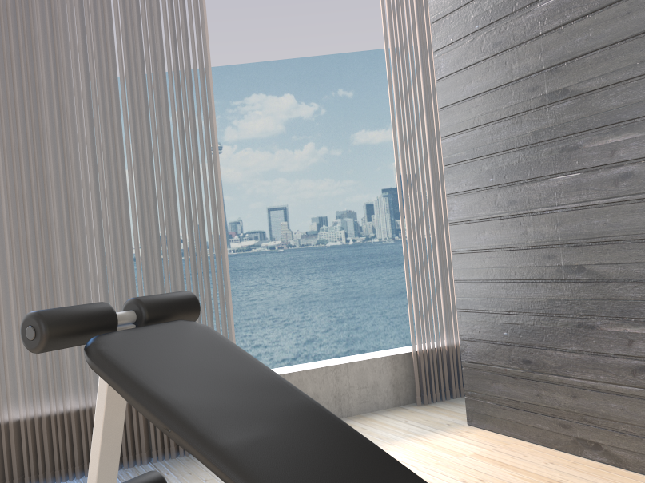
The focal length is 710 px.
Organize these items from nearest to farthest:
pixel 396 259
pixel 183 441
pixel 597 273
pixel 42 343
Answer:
pixel 183 441 < pixel 42 343 < pixel 597 273 < pixel 396 259

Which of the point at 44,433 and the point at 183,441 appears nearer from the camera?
the point at 183,441

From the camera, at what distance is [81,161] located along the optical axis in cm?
288

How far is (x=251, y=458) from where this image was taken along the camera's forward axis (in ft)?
3.90

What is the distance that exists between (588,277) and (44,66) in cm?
222

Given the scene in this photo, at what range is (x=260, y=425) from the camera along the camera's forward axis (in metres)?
1.30

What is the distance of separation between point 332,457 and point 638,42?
1657 mm

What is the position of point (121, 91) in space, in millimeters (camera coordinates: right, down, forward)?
(-838, -628, 2965)

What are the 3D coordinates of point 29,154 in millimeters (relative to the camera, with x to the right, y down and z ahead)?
(-1151, -343, 2792)

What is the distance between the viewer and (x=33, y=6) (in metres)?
2.84

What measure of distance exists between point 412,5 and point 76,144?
1.84m

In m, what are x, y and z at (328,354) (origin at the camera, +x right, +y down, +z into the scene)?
(0.26, 5.18, 32.34)

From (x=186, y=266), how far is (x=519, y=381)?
1.45 metres

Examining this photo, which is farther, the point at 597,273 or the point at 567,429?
the point at 567,429

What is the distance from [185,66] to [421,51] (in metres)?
1.26

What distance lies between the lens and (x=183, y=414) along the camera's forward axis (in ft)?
4.06

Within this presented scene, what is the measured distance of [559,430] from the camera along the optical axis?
261 centimetres

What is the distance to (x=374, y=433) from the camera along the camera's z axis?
10.2 feet

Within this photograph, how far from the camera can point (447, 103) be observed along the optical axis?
306 centimetres

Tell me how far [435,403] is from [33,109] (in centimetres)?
230

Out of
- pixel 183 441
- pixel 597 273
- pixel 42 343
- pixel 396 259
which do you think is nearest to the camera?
pixel 183 441

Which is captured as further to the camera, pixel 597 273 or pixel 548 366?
pixel 548 366

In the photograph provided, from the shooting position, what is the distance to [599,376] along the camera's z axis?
2.42 meters
